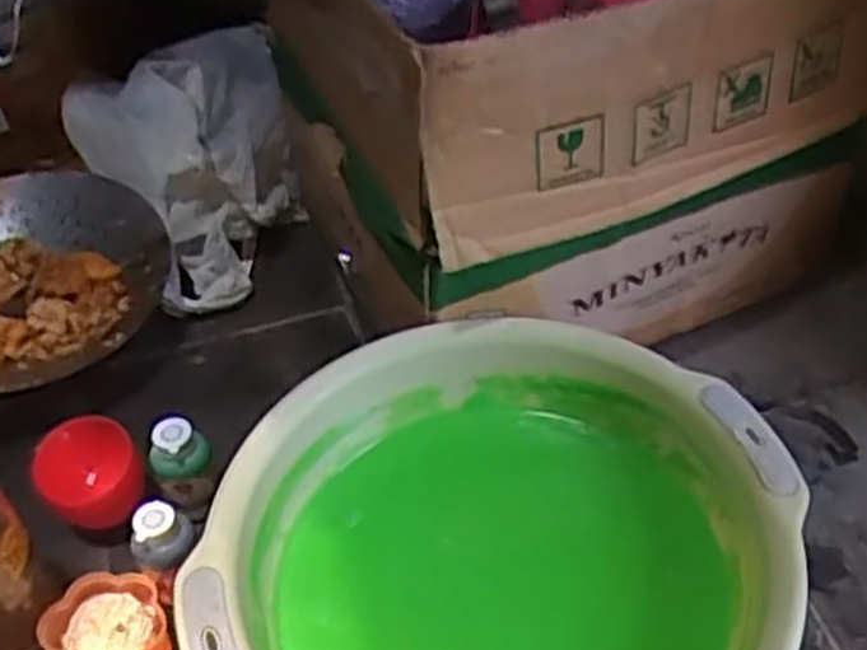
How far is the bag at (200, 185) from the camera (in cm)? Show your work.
Opposite edges: (154, 51), (239, 305)
Physical span: about 20.9 cm
Span in the image = sqrt((239 - 154)^2 + (305 - 51)^2) = 268 px
Focal length: about 1000 px
Distance from the camera = focal length * physical span / span in the image = 1000 * 20.9 / 268 = 78.0 cm
